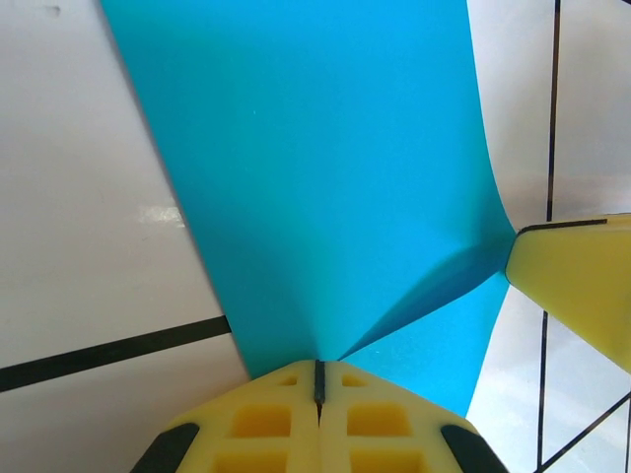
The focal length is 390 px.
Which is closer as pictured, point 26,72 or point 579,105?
point 26,72

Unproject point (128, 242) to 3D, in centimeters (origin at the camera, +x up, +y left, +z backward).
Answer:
(-0.1, 3.3, -7.0)

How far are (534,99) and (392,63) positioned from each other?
6.9cm

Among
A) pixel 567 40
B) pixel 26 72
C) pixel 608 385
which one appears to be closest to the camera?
pixel 26 72

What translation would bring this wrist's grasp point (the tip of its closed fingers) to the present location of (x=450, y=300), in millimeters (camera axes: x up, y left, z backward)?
(15, -41, -26)

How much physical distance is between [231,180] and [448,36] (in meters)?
0.077

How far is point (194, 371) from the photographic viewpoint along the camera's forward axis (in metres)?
0.079

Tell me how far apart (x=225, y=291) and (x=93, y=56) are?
0.158 ft

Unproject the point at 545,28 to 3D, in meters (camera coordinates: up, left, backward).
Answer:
(0.075, -0.082, -0.136)

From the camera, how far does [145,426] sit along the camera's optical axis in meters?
0.075

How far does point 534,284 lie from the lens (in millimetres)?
104

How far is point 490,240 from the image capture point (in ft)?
0.416

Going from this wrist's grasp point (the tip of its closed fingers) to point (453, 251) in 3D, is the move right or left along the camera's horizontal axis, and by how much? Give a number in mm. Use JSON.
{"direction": "right", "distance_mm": 41}

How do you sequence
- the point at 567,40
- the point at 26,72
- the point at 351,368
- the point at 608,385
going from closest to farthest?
the point at 26,72 < the point at 351,368 < the point at 567,40 < the point at 608,385

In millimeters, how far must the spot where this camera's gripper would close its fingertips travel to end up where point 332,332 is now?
12

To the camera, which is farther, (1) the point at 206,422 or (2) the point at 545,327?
(2) the point at 545,327

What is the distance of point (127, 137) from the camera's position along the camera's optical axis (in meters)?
0.068

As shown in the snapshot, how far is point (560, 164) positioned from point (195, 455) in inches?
6.30

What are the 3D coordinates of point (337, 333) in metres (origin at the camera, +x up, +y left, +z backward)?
(-0.024, -0.006, -0.098)

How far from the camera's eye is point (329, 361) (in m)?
0.090

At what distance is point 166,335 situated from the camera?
75 mm

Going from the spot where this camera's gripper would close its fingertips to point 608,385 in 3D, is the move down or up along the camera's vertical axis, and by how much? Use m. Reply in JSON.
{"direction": "down", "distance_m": 0.042}

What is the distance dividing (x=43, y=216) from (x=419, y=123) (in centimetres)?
9.0

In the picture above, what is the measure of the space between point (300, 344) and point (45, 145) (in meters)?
0.064

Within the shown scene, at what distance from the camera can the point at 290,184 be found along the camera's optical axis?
8.7 centimetres

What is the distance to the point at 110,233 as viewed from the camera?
0.224 ft

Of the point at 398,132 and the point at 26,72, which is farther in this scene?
the point at 398,132
